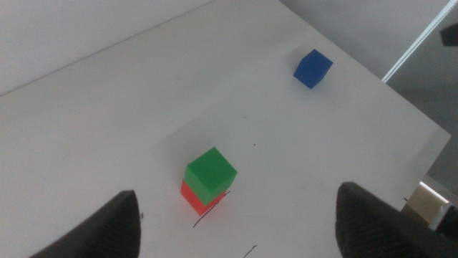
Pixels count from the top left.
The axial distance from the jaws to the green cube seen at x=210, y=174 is 283 mm.
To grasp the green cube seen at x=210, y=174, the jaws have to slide left.
